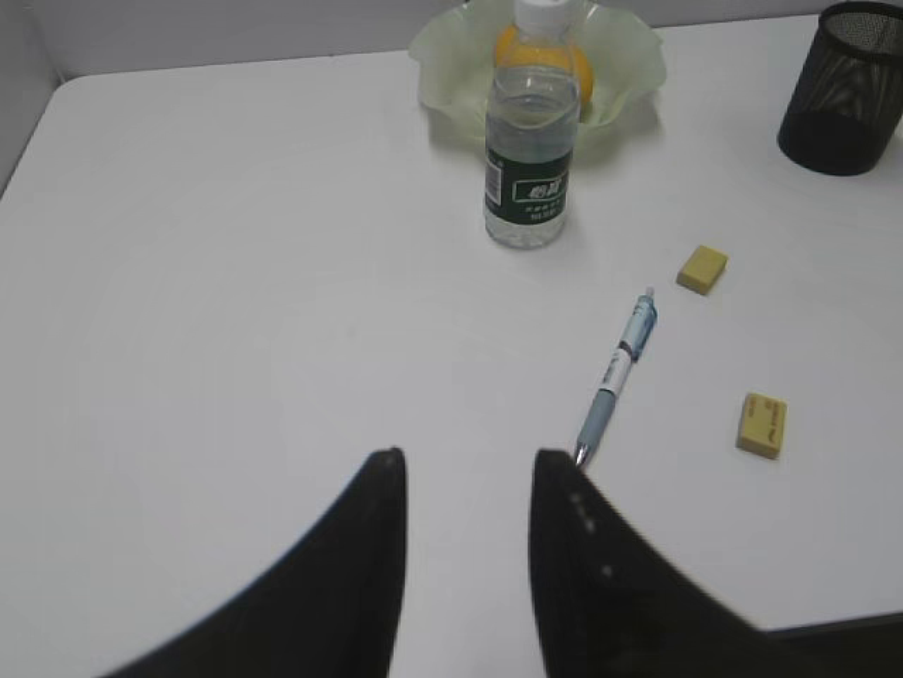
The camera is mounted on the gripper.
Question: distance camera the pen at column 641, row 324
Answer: The pen at column 641, row 324 appears at a camera distance of 443 mm.

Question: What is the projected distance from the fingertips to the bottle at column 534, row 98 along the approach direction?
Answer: The approach-axis offset between the TCP and the bottle at column 534, row 98 is 338 mm.

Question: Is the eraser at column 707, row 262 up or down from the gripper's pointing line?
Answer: For pointing at the eraser at column 707, row 262, the required vertical shift in gripper coordinates is down.

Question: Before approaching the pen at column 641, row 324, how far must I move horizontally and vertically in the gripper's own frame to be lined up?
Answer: The sideways and vertical offset from the gripper's axis to the pen at column 641, row 324 is 117 mm right and 93 mm down.

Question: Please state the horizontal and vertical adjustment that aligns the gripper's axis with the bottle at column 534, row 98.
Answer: Centering the claw on the bottle at column 534, row 98 means moving it 45 mm right and 43 mm up.

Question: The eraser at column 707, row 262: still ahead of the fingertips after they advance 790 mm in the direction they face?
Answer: No.

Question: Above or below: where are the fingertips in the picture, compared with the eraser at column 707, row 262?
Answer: The fingertips appear below the eraser at column 707, row 262 in the picture.

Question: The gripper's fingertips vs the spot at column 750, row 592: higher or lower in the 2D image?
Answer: In the 2D image, the gripper's fingertips appear higher than the spot at column 750, row 592.

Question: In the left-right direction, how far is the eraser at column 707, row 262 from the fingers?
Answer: Measured sideways from the fingers, the position of the eraser at column 707, row 262 is 169 mm right.

